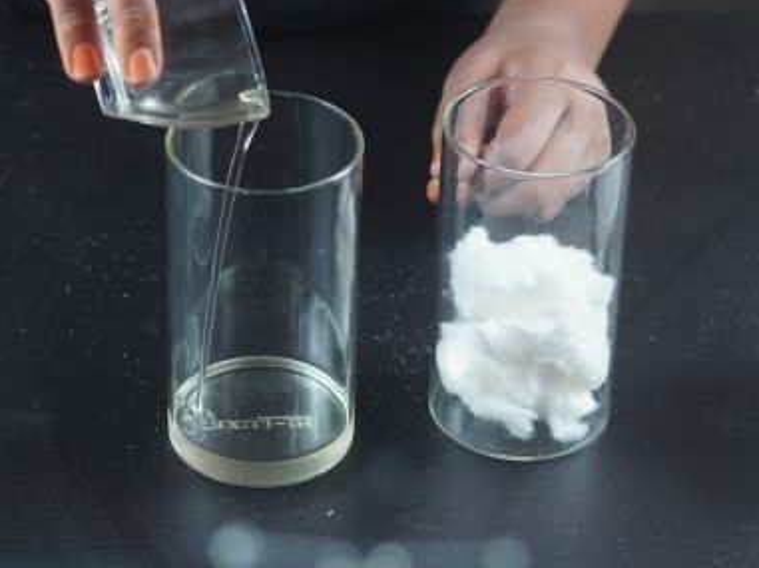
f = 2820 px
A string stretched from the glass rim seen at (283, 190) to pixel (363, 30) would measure 32.6 cm.
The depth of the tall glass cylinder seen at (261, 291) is 107.4 cm.
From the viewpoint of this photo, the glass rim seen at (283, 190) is 102.0 cm away.
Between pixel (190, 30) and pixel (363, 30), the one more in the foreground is pixel (190, 30).
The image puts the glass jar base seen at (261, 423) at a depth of 106.0 cm.
